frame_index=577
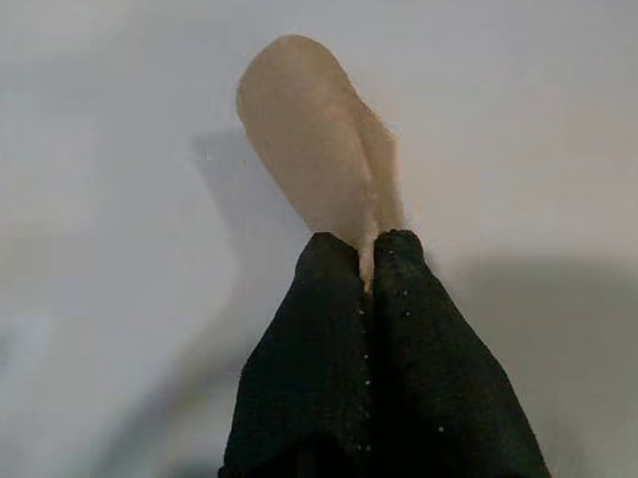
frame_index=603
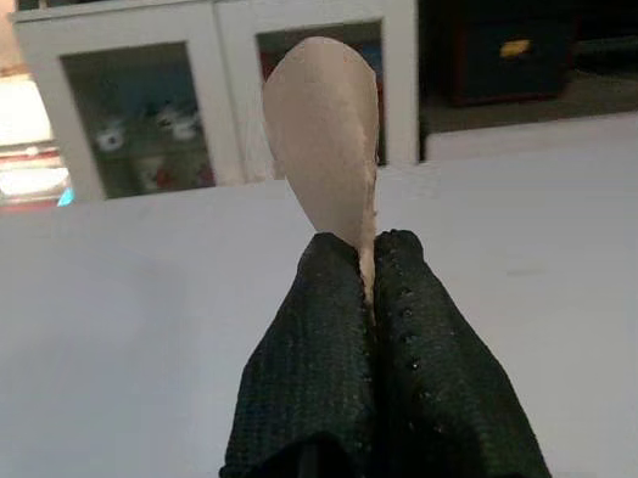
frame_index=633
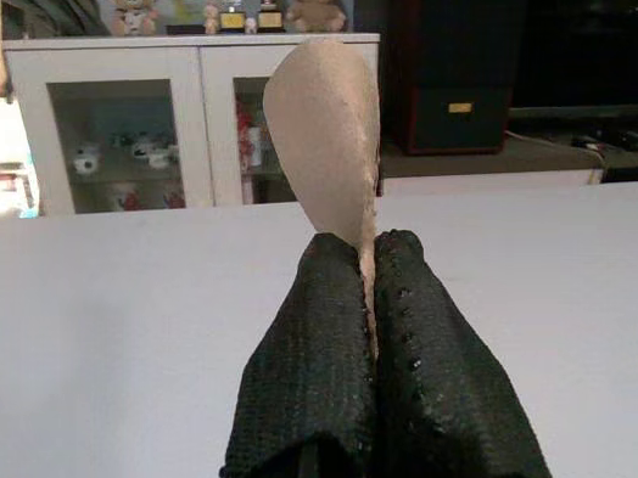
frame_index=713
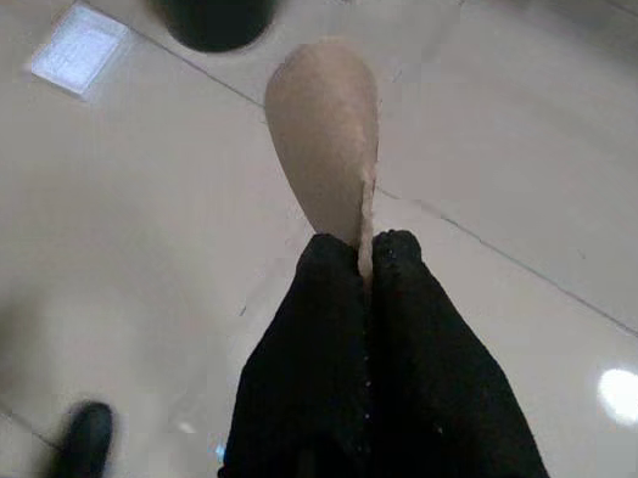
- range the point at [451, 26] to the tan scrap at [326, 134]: 88 centimetres
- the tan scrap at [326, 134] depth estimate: 11 centimetres
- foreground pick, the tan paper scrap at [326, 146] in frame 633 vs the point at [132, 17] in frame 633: the tan paper scrap at [326, 146] in frame 633
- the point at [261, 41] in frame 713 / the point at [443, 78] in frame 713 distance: 33 centimetres
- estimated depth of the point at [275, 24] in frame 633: 111 centimetres
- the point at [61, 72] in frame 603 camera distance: 86 centimetres
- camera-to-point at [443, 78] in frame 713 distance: 85 centimetres
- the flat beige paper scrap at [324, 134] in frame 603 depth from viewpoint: 11 centimetres
